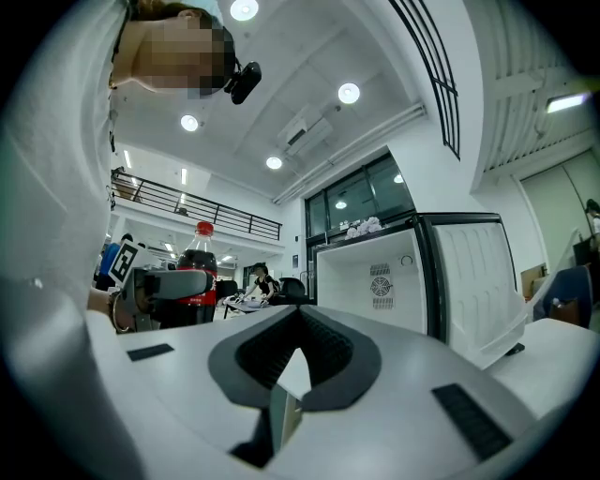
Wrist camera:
Point 185,187 is at a depth of 12 feet.
Measured from the camera, the farther of point 330,112 and point 269,150 is point 269,150.
The distance from the camera to point 238,132 comes out to 11 feet.
From where the picture was taken, point 430,227 is about 1 foot away.
The estimated distance from point 388,172 to point 269,150 is 12 feet.
From where the picture was taken, point 388,172 is about 11 feet away.
The distance separating point 330,112 and point 185,187 is roughly 16 feet.
